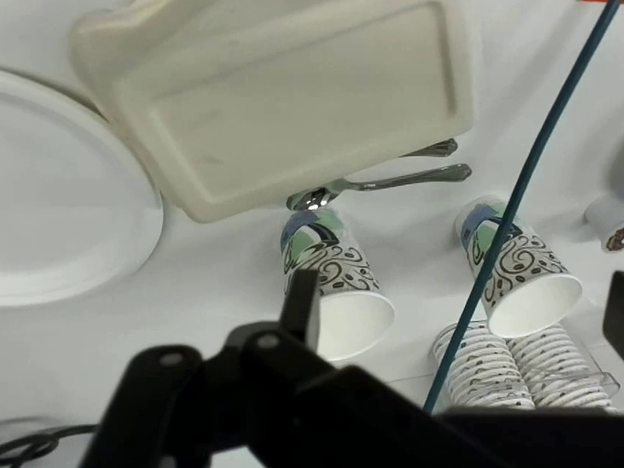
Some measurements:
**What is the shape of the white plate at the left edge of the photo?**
Round

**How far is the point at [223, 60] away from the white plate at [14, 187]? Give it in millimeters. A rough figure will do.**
Around 206 mm.

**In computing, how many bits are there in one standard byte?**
Eight bits

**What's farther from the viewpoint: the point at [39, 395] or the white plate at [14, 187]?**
The point at [39, 395].

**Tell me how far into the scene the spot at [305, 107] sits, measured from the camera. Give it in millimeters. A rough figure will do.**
Around 300 mm.

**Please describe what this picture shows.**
The picture shows a cream-coloured tray-like object, a white plate, metal cutlery, patterned paper cups and stacked white items on a pale surface, with a dark gripper in the foreground and a blue-green cord-like strand crossing the right side.

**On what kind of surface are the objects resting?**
The objects are resting on a plain white surface.

